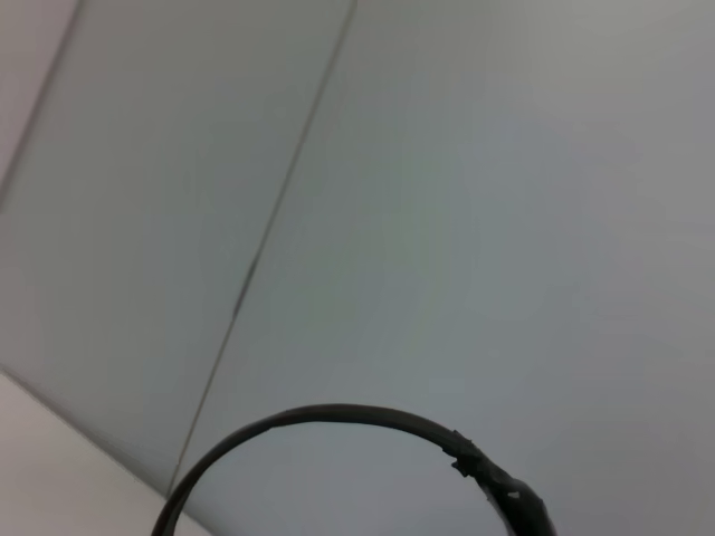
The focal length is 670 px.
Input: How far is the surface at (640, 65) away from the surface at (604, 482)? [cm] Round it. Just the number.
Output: 25
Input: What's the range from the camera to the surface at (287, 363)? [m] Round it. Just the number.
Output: 0.53
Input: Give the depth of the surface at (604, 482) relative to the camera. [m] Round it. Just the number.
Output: 0.39
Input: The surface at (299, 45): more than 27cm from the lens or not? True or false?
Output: True
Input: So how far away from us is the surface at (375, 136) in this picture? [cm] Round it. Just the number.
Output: 52
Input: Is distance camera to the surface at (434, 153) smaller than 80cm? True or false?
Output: True
